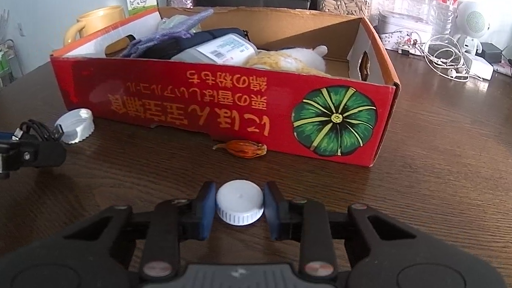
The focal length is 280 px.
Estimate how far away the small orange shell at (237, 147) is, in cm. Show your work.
True size: about 3.7 cm
Endpoints: (218, 143), (265, 153)
Size in pixels = sqrt((265 - 218)^2 + (153 - 143)^2) = 48 px
Distance from the camera = focal length * true size / size in pixels = 280 * 3.7 / 48 = 21.6 cm
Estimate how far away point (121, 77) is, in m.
0.219
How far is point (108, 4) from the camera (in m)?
0.833
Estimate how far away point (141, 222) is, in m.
0.084
